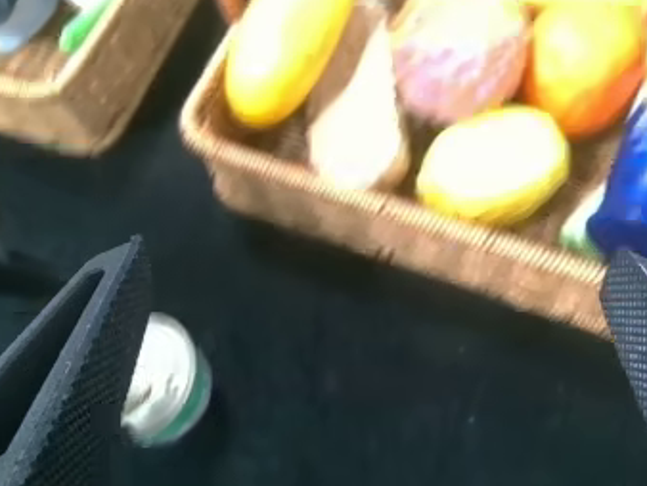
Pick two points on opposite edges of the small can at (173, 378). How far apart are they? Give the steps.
True span ≈ 6.4 cm
Edge pixels: (154, 445), (187, 331)
Span in pixels = sqrt((187 - 154)^2 + (445 - 331)^2) = 119 px
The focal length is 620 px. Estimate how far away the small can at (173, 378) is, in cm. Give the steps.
Depth = focal length * true span / span in pixels = 620 * 6.4 / 119 = 33.3 cm
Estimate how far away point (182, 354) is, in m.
0.33
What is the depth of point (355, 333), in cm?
36.6
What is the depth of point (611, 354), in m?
0.34
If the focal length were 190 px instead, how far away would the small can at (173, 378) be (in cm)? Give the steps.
Depth = focal length * true span / span in pixels = 190 * 6.4 / 119 = 10.2 cm
